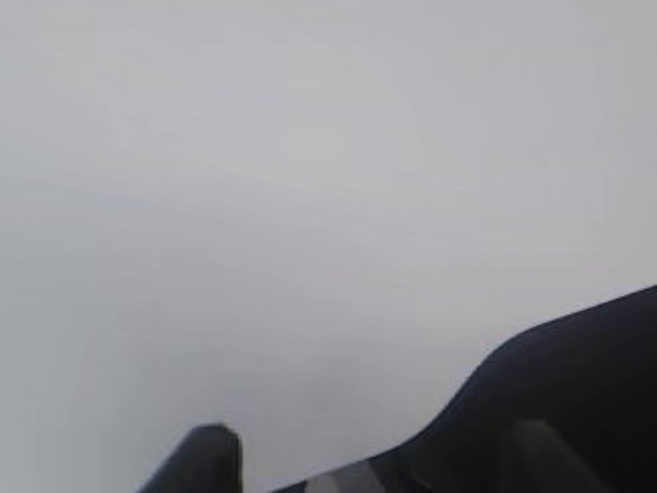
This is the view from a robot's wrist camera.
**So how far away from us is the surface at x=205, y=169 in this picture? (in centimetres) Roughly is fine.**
32 cm.

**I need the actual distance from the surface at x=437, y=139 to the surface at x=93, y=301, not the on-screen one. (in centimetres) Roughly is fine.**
12 cm.

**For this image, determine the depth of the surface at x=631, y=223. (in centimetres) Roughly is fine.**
34 cm.

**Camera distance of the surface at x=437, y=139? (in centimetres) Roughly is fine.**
33 cm.

